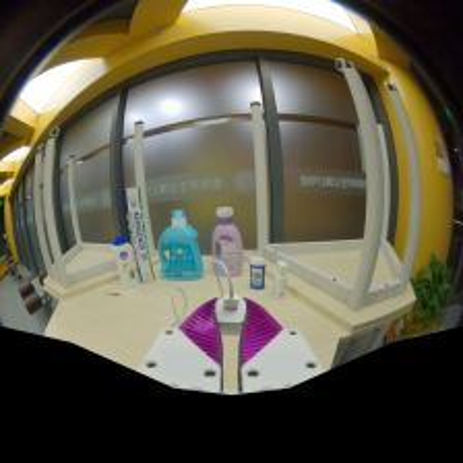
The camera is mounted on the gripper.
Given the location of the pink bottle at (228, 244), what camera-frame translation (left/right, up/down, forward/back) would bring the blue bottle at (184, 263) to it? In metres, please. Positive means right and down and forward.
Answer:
+0.171, -0.075, +0.002
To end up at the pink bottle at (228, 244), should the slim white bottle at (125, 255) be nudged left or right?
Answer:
right
